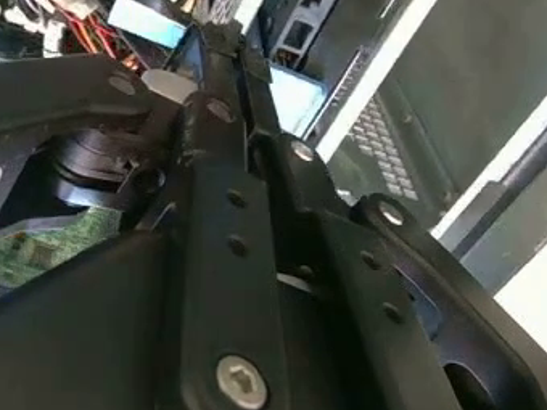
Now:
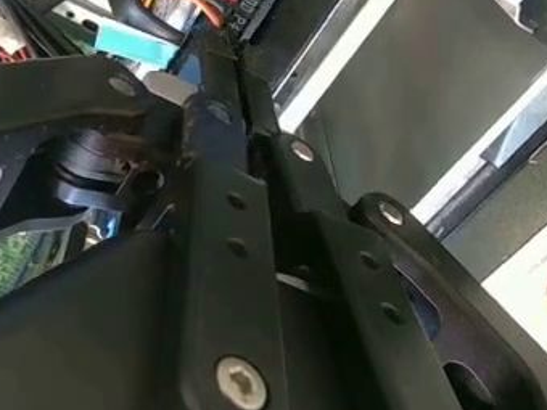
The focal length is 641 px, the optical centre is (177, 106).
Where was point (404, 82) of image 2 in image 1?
[482, 7]
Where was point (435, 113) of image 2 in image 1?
[526, 27]
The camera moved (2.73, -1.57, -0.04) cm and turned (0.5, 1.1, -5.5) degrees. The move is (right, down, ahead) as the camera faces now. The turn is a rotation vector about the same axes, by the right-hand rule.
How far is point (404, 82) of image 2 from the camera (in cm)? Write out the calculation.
In image 1: (482, 7)
Lens distortion: small
Corrected for the turn = (482, 7) rotated by (-0.5, -1.1, 5.5) degrees = (474, 42)
Disparity in x = 474 - 404 = 70 px
Pixels from centre = 474 - 177 = 297 px
Depth = (focal length * move right - pixels from centre * move ahead) / disparity = (641 * 2.73 - 297 * (-0.04)) / 70 = (1749.93 - (-11.88)) / 70 = 1761.81 / 70 = 25.2 cm
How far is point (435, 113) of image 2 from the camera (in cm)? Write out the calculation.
In image 1: (526, 27)
Lens distortion: small
Corrected for the turn = (526, 27) rotated by (-0.5, -1.1, 5.5) degrees = (516, 66)
Disparity in x = 516 - 435 = 81 px
Pixels from centre = 516 - 177 = 339 px
Depth = (focal length * move right - pixels from centre * move ahead) / disparity = (641 * 2.73 - 339 * (-0.04)) / 81 = (1749.93 - (-13.56)) / 81 = 1763.49 / 81 = 21.8 cm
